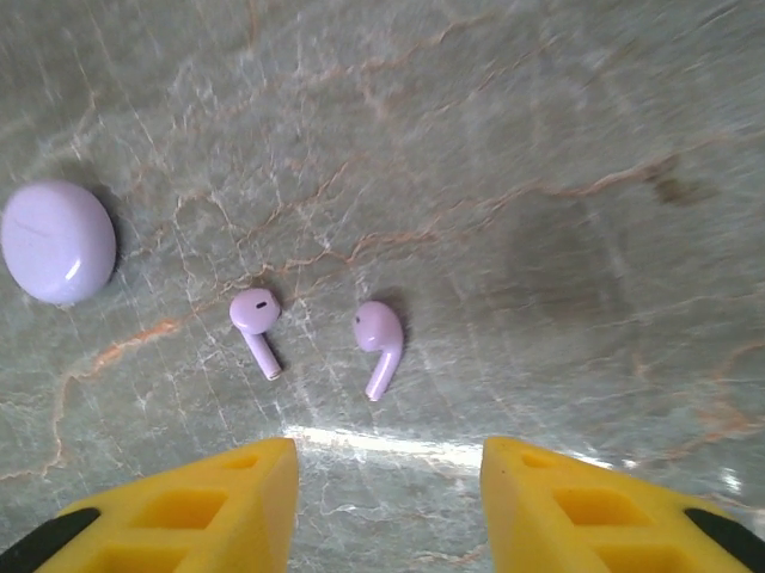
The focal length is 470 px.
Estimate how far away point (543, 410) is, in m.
0.140
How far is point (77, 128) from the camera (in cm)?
19.1
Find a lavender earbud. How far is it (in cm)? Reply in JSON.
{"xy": [378, 331], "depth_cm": 14.5}
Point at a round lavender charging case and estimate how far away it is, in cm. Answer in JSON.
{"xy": [56, 233], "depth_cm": 17.3}
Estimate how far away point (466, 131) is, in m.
0.138
